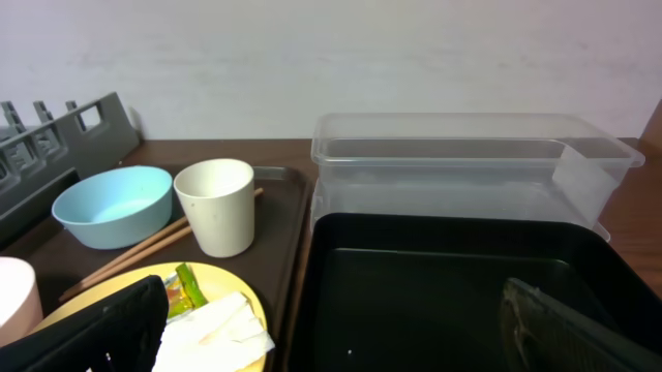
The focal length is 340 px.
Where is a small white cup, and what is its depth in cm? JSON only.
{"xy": [212, 200], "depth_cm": 29.8}
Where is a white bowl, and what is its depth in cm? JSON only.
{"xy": [22, 315], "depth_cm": 24.3}
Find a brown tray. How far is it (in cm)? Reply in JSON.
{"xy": [63, 259], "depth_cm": 34.6}
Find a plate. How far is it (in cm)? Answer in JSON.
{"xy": [219, 282], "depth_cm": 30.8}
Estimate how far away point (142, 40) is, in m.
0.541
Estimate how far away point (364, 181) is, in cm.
34.0
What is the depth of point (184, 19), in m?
0.525
